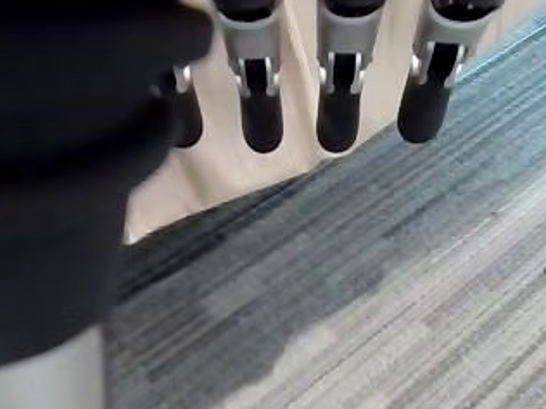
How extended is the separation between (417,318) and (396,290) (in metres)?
0.045

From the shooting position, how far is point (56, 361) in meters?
0.076

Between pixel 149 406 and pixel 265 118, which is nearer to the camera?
pixel 265 118

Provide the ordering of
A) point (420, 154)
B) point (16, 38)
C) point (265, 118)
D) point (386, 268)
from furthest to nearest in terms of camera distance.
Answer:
point (420, 154)
point (386, 268)
point (265, 118)
point (16, 38)

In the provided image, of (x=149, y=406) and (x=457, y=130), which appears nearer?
(x=149, y=406)

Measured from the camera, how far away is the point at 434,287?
673mm

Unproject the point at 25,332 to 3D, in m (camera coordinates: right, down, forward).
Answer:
(-0.031, 0.016, 0.071)

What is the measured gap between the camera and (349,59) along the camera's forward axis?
0.167 metres

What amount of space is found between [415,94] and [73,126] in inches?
4.68

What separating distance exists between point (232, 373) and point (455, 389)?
0.259 metres

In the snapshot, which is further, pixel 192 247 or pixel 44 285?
pixel 192 247

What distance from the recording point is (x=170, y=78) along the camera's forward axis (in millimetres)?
145

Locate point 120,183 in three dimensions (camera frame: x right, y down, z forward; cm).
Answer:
(-1.8, -0.2, 6.9)

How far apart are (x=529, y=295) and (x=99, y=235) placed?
27.40 inches

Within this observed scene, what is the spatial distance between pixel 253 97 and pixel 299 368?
19.21 inches

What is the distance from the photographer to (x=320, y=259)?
2.318 feet

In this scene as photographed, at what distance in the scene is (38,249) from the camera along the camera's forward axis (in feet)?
0.216

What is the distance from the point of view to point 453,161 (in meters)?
0.804

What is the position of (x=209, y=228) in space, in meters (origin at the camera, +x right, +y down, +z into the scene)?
(-0.084, 0.034, 0.745)

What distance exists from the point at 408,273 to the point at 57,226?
0.660m

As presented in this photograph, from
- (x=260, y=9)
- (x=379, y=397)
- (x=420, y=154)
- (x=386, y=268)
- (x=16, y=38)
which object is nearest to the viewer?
(x=16, y=38)

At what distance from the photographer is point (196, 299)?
0.677m

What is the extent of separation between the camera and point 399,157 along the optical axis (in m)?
0.813
